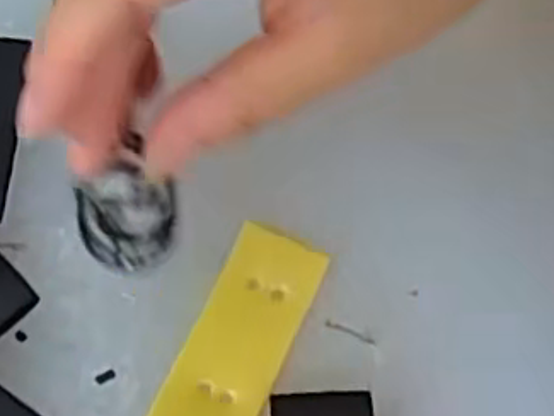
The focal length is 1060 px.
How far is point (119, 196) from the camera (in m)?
0.267
